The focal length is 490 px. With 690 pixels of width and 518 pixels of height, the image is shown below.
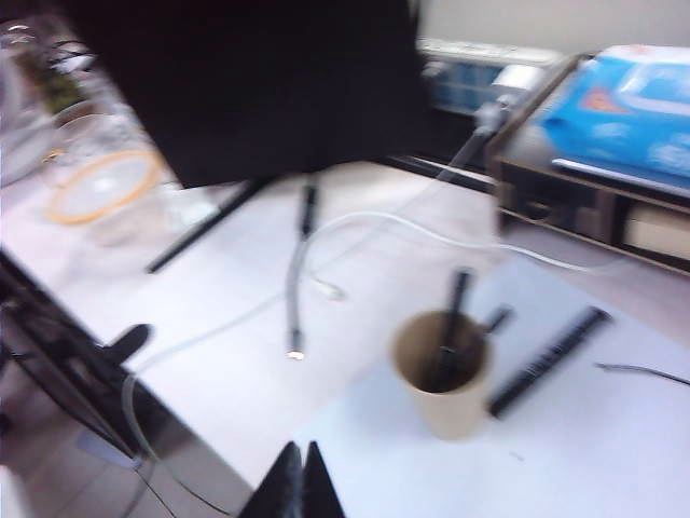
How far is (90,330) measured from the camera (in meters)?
0.603

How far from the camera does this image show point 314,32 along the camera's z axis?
20.13 inches

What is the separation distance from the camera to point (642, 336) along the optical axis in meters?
0.426

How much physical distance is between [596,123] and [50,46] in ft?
3.264

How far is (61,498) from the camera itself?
1.263 meters

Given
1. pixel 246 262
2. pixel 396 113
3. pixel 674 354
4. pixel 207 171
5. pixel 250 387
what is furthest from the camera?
pixel 207 171

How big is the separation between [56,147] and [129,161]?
0.981ft

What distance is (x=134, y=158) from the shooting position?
29.38 inches

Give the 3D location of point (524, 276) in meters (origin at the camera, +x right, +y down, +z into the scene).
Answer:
(0.176, 0.020, 0.500)

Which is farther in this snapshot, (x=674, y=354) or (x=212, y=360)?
(x=212, y=360)

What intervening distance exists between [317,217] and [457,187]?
0.186 meters

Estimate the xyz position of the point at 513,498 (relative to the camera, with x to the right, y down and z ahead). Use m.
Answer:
(0.119, 0.177, 0.362)

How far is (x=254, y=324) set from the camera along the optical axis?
546mm

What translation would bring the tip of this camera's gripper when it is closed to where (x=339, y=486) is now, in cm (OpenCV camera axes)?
(-0.1, 14.8, 30.3)

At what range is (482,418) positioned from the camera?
0.398m

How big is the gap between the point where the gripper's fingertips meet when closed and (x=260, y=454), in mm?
374

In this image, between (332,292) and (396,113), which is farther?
(396,113)

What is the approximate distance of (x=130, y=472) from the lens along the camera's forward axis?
1.268 m

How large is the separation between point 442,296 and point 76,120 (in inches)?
32.65

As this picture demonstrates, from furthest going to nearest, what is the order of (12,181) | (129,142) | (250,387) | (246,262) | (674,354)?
(12,181), (129,142), (246,262), (250,387), (674,354)

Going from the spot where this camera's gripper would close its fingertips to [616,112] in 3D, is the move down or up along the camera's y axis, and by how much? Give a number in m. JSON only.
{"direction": "up", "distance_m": 0.151}

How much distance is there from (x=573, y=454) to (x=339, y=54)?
43.7 cm

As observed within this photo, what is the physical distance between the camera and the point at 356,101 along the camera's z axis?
1.868 ft

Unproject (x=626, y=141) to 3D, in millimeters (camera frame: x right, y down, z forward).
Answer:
(214, -89, 382)

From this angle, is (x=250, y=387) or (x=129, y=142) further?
(x=129, y=142)

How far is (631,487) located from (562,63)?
18.60 inches

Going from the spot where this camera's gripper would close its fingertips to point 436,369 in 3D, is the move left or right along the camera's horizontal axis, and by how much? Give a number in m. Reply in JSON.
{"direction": "right", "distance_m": 0.077}
